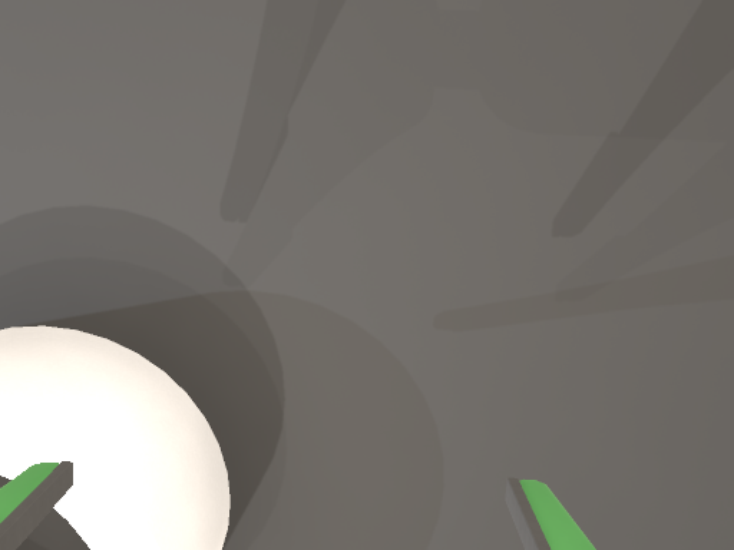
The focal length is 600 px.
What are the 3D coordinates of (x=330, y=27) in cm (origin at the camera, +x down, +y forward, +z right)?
(-6.2, 15.1, -0.9)

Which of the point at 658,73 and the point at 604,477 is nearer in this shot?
the point at 658,73

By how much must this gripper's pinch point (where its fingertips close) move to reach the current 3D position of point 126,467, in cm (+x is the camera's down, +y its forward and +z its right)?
(0.4, 1.9, -3.8)

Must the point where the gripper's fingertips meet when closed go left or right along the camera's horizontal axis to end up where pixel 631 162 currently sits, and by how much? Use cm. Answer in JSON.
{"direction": "right", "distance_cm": 8.3}

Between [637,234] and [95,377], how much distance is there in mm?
145

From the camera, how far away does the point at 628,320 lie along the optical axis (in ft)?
0.541

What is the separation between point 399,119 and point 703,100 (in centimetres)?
7.8

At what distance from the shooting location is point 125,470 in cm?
12.8

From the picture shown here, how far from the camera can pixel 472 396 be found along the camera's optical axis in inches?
6.67

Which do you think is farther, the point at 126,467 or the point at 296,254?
the point at 296,254

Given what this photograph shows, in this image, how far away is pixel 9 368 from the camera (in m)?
0.136

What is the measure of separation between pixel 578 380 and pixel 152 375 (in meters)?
0.118

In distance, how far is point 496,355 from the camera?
6.58 inches

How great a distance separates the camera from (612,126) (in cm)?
15.5

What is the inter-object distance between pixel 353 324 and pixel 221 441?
0.052 m

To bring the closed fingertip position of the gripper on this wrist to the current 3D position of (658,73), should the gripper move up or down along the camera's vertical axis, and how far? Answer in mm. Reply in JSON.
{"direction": "up", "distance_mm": 89}

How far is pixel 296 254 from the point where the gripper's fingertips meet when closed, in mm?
68

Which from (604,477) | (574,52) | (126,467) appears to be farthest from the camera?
(604,477)

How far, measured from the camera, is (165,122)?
15.5 centimetres

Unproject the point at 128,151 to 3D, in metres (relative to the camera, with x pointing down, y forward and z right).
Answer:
(-0.033, 0.157, -0.063)

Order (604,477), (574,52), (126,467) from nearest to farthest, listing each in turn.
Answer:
1. (126,467)
2. (574,52)
3. (604,477)

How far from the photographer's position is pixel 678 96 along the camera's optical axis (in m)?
0.153

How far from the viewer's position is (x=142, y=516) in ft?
0.408

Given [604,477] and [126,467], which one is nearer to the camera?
[126,467]

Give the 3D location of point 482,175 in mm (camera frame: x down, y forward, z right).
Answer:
(-26, 157, 30)

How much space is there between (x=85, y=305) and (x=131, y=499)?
63mm
